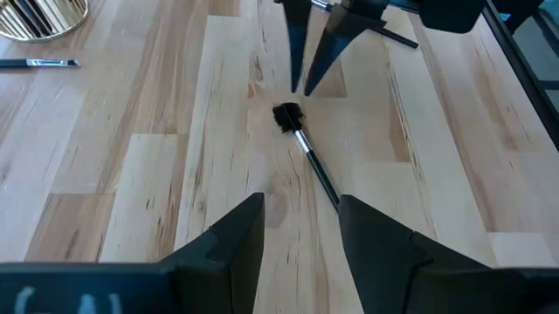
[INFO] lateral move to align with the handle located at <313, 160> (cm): 1.4 right
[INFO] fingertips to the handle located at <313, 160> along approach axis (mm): 109
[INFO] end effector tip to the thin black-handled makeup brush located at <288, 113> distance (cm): 13.9
